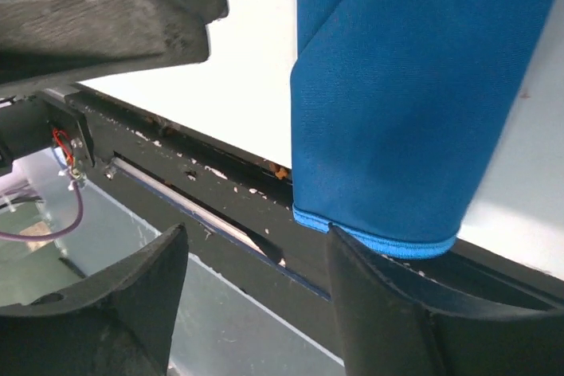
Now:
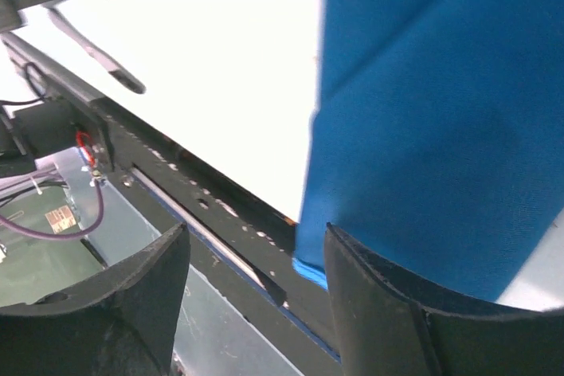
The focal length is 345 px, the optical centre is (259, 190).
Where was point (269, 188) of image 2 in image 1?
[258, 137]
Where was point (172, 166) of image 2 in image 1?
[156, 143]
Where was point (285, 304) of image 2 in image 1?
[282, 262]
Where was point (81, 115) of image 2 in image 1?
[57, 111]
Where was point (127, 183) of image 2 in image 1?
[109, 175]
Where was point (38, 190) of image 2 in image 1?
[11, 208]
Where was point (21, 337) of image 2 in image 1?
on the gripper
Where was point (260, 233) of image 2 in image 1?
[252, 190]
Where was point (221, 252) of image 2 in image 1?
[213, 223]
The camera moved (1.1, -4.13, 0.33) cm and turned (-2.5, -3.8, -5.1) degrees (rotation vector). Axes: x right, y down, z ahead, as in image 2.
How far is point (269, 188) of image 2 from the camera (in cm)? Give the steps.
In image 1: (258, 137)
Lens distortion: small
With the camera's turn undone = (258, 137) rotated by (2.5, 3.8, 5.1) degrees = (286, 122)
Disparity in y = 122 - 188 = -66 px
Pixels from centre = 122 - 190 = -68 px
Depth = (focal length * move down - pixels from centre * move ahead) / disparity = (345 * (-4.13) - (-68) * 0.33) / (-66) = (-1424.85 - (-22.44)) / (-66) = -1402.41 / (-66) = 21.2 cm
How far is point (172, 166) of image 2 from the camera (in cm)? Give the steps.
In image 1: (156, 143)
Lens distortion: small
With the camera's turn undone = (156, 143) rotated by (2.5, 3.8, 5.1) degrees = (185, 121)
Disparity in y = 121 - 166 = -45 px
Pixels from centre = 121 - 190 = -69 px
Depth = (focal length * move down - pixels from centre * move ahead) / disparity = (345 * (-4.13) - (-69) * 0.33) / (-45) = (-1424.85 - (-22.77)) / (-45) = -1402.08 / (-45) = 31.2 cm
